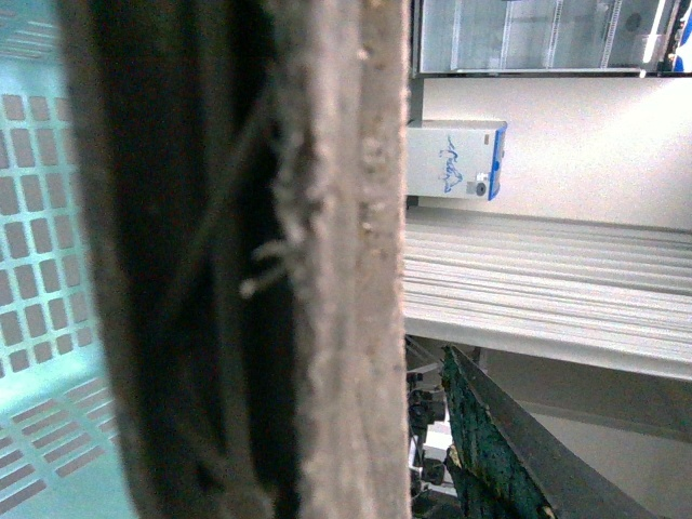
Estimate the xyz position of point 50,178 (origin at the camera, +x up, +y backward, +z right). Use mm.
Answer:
(55, -270, -186)

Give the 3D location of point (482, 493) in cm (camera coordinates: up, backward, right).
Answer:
(-4.2, -7.9, 2.5)

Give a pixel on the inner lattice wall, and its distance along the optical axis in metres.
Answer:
(43, 216), 0.272 metres

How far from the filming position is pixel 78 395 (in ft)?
0.952

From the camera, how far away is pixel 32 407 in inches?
10.63

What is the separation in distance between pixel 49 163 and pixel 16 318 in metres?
0.100

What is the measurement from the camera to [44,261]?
0.278 metres

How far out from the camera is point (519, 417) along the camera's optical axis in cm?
7.6

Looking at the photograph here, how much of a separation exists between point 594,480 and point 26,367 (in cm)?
32.6

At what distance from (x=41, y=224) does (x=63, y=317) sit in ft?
0.214

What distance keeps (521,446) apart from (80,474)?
0.281 m

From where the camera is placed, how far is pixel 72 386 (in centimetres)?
29.1

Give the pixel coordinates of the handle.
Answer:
(217,271)

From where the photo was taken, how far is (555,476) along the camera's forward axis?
6.4 centimetres

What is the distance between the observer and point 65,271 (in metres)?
0.289

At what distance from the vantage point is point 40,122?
0.259m
